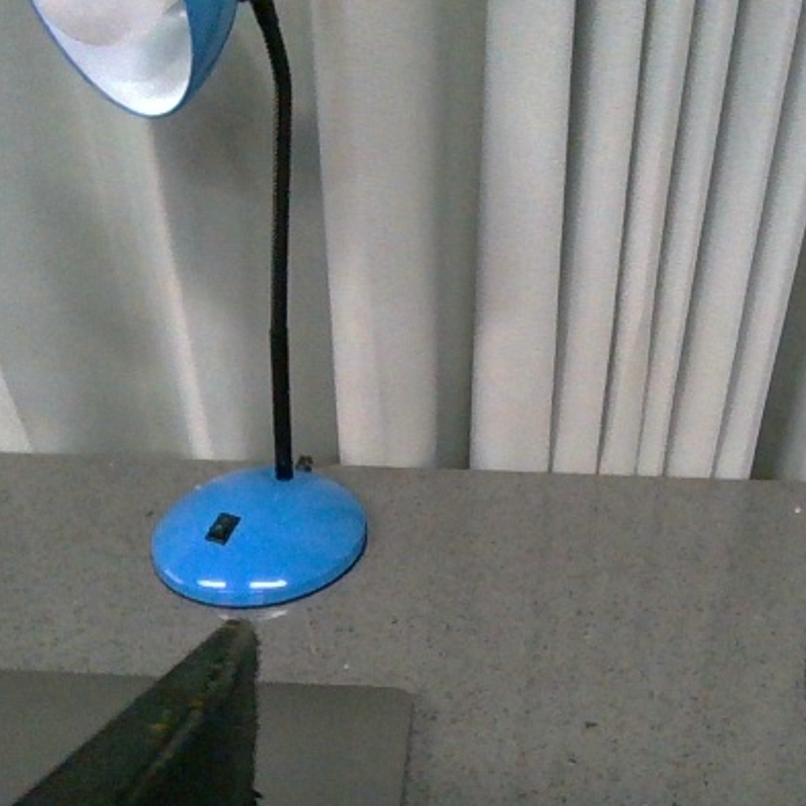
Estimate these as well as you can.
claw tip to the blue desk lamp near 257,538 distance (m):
0.43
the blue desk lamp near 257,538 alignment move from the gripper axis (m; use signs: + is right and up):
(-0.13, -0.23)
